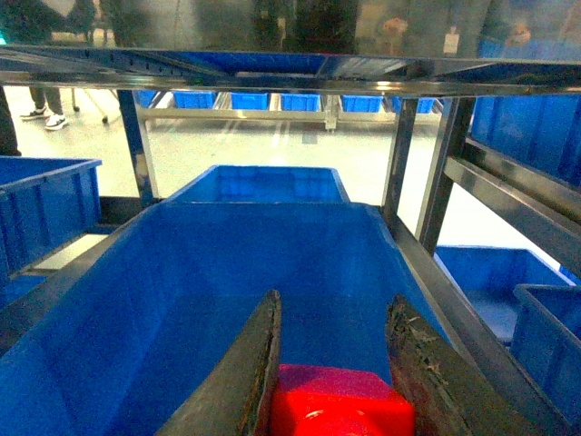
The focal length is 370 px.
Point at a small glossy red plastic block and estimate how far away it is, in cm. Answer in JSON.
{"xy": [338, 410], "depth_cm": 7.2}
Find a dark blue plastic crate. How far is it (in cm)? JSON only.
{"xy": [182, 301], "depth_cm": 57.3}
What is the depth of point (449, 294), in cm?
57.9
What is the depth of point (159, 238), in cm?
52.6
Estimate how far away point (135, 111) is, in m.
0.87
